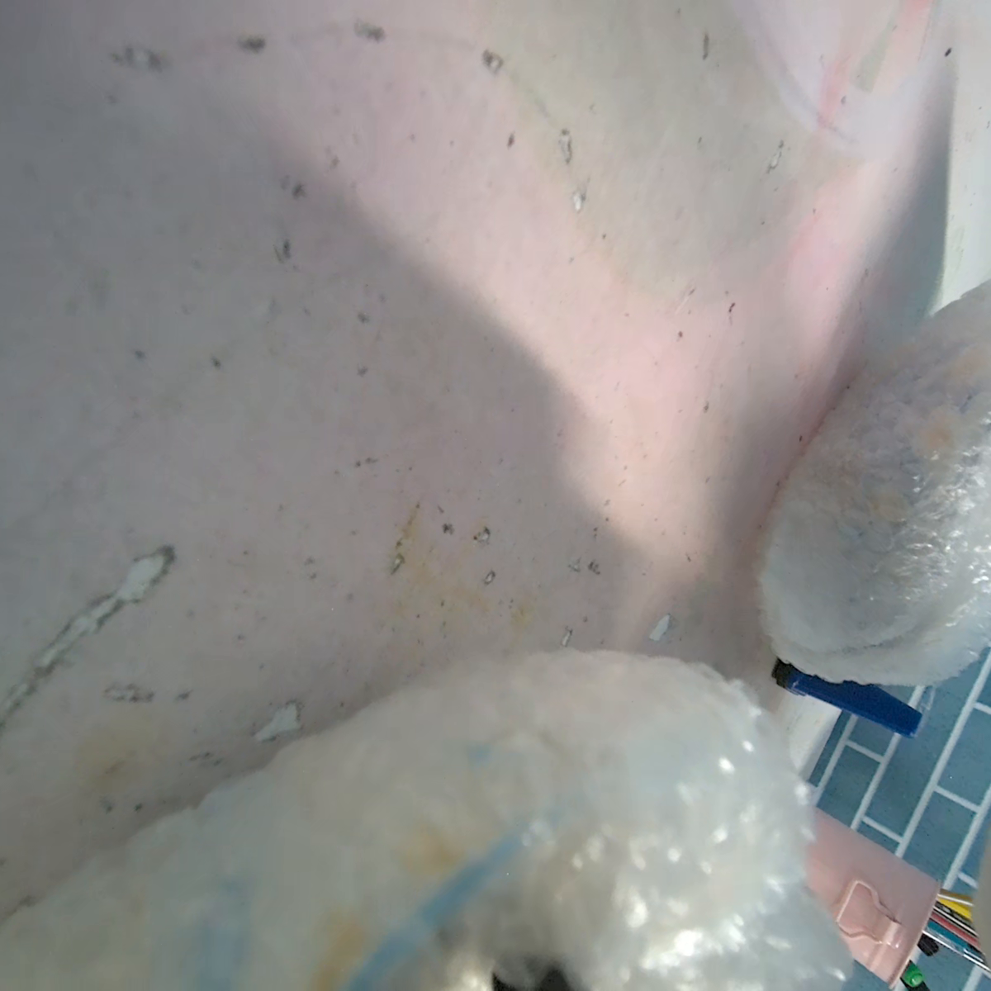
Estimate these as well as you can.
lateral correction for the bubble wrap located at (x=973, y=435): right
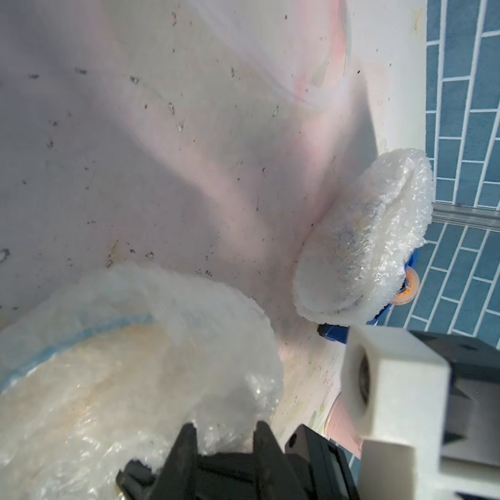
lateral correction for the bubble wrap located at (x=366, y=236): right
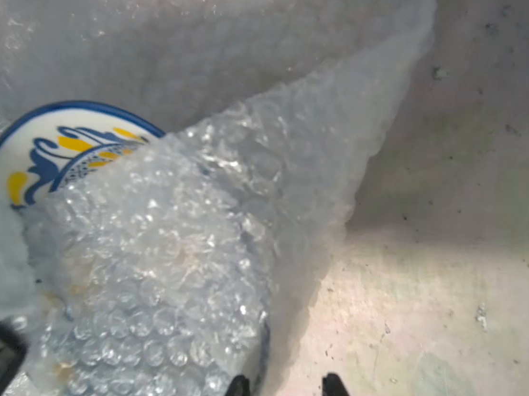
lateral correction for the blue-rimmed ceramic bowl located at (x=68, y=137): left
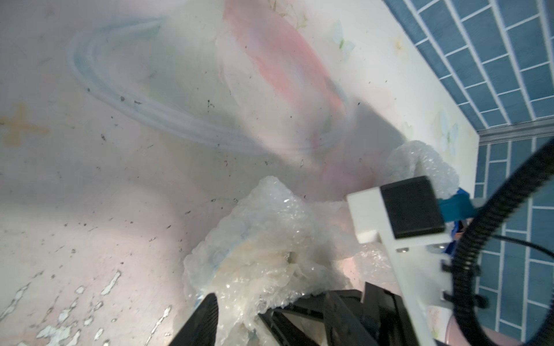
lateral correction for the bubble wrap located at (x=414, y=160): right
